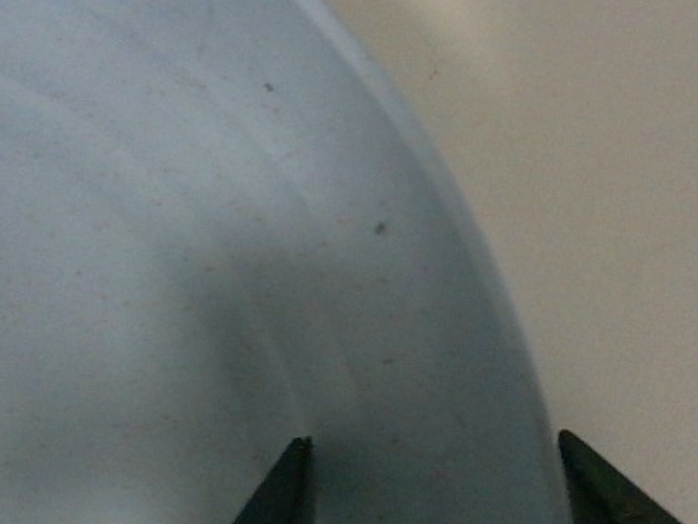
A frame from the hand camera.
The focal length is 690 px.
How distant is the spot at column 615, row 177 from the spot at column 462, row 317 (m)?
0.035m

Estimate depth: the spot at column 266, row 436. (in m)
0.099m

How far away from the viewer does the spot at column 199, row 341 sit (m)?
0.100m

Compute the depth of the spot at column 465, row 166 in camera coordinates. (in m)
0.105m

How long would a straight line from the spot at column 266, row 436 to the spot at column 465, row 166 be (m)?
0.050m

How far back from the lens is the spot at column 615, row 177 (m)?
0.105m

distance camera the spot at column 572, row 11
(in m)
0.107m

